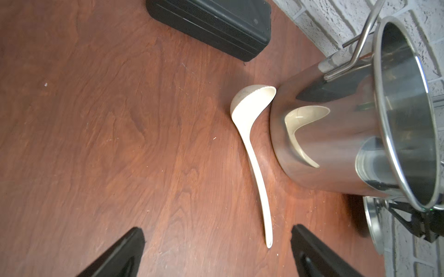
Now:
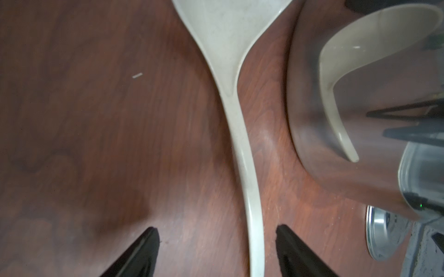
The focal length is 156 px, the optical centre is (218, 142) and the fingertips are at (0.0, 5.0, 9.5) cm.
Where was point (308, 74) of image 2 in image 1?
[279, 130]
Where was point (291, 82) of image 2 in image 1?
[272, 132]
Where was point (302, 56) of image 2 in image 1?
[275, 122]
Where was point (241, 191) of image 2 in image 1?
[255, 186]
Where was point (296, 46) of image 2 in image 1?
[272, 116]
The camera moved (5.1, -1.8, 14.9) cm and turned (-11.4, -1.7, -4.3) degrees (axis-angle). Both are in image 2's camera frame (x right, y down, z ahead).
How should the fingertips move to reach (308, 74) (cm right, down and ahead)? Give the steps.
Same point in image 1: (279, 130)
Lens distortion: small, but non-square pixels can throw off triangulation
Estimated depth ≈ 12.2 cm
Right of the camera ≈ 7.1 cm
Down from the camera ≈ -5.0 cm
From the fingertips = (right, down, depth) − fingertips = (7.1, -5.0, 12.2) − (0.0, 5.0, 9.5) = (7.1, -10.0, 2.7) cm
If I closed now, would that point be between the fingertips? no
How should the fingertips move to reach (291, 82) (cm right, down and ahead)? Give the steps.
Same point in image 1: (272, 132)
Lens distortion: small, but non-square pixels can throw off triangulation
Estimated depth ≈ 13.5 cm
Right of the camera ≈ 6.3 cm
Down from the camera ≈ -4.9 cm
From the fingertips = (right, down, depth) − fingertips = (6.3, -4.9, 13.5) − (0.0, 5.0, 9.5) = (6.3, -9.9, 4.0) cm
If I closed now, would that point be between the fingertips? no
